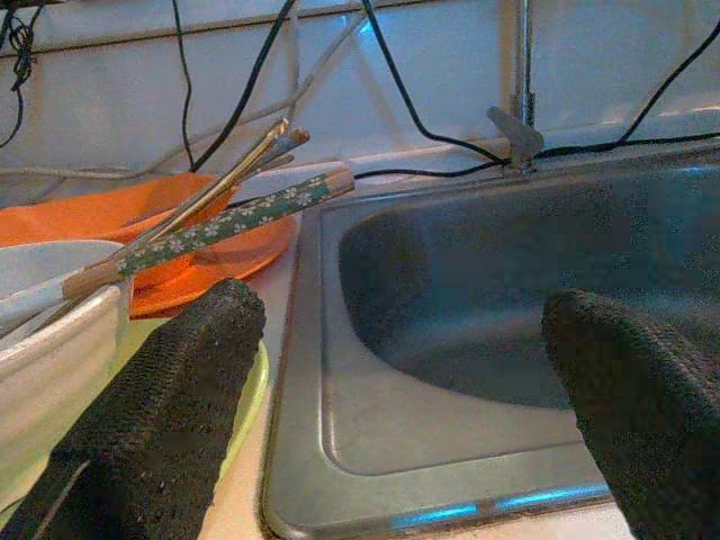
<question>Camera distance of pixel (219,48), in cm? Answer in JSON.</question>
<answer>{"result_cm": 47.7}</answer>
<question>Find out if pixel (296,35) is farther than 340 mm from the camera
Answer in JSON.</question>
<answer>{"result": true}</answer>
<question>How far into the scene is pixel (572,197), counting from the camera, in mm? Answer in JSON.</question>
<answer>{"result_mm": 486}</answer>
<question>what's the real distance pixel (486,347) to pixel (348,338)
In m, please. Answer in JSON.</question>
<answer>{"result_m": 0.295}</answer>
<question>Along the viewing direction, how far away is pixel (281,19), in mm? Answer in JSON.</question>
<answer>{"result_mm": 440}</answer>
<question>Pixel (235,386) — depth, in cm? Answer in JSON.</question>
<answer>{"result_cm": 8.9}</answer>
